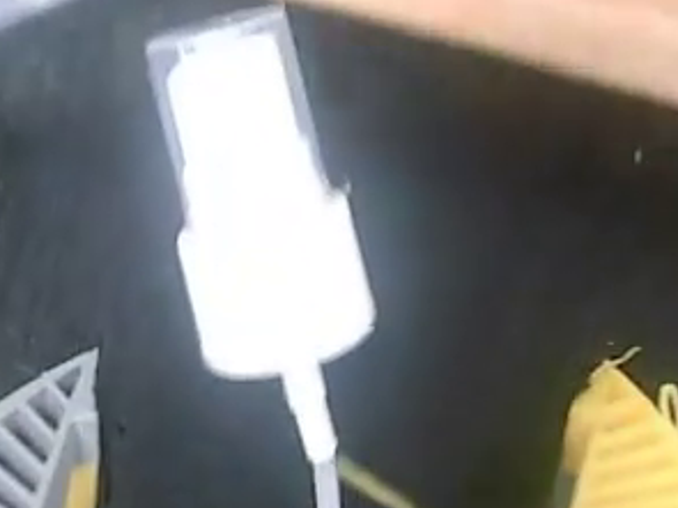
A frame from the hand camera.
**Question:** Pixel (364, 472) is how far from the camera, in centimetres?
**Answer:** Approx. 16.2 cm.

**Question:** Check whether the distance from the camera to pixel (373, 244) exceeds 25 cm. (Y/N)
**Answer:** N.

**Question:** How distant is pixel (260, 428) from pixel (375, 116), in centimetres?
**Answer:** Approx. 4.9 cm.

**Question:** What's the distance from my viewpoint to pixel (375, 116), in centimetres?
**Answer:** Approx. 14.7 cm.

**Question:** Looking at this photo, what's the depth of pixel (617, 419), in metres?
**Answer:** Approx. 0.126 m.

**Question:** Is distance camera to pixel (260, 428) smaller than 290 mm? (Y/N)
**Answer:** Y.

